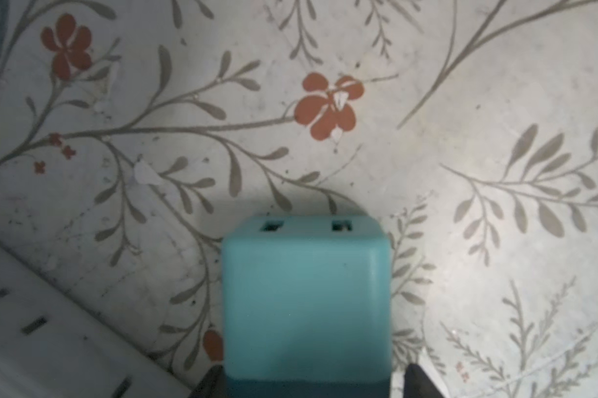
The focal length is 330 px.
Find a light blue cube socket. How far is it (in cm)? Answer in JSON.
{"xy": [304, 268], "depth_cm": 7.5}
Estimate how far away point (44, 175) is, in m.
0.101
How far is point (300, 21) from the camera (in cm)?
8.9
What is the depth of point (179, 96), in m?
0.094
